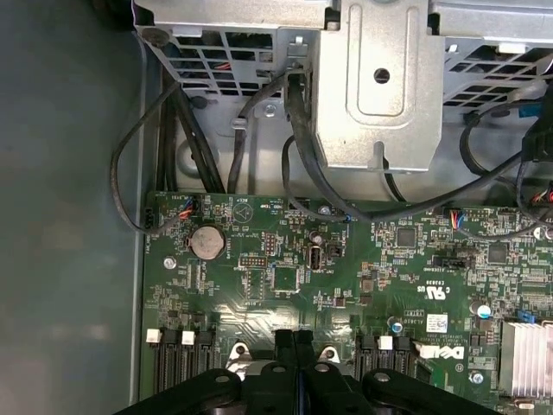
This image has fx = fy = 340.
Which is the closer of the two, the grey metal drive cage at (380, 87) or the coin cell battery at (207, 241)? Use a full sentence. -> The grey metal drive cage at (380, 87) and the coin cell battery at (207, 241) differ in depth, and the closer of them is the grey metal drive cage.
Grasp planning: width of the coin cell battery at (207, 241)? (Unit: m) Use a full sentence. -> From the image, the width of the coin cell battery at (207, 241) is estimated at 0.022 m.
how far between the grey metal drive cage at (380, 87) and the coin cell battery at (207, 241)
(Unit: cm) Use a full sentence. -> The grey metal drive cage at (380, 87) and the coin cell battery at (207, 241) sit about 12.9 cm from each other.
